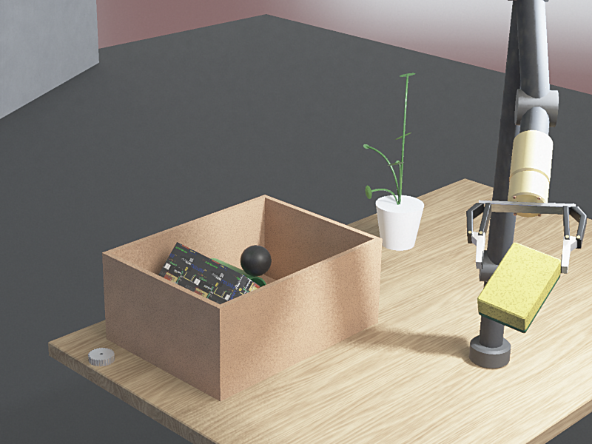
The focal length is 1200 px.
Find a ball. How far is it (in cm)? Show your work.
Position in the image: (255, 260)
Edge pixels: (248, 274), (262, 247)
Size in the image = √((262 − 248)² + (274 − 247)²) = 30 px
Real size ≈ 5.4 cm
Depth = focal length × real size / size in the image = 1200 × 5.4 / 30 = 216.0 cm
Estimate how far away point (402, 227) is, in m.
2.51
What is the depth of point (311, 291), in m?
2.06
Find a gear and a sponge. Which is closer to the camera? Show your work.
Gear: pixel (101, 357), depth ≈ 207.1 cm
Sponge: pixel (519, 287), depth ≈ 158.5 cm
Compare the depths: 158.5 < 207.1
Closer to the camera: sponge
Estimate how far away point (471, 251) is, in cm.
254.2
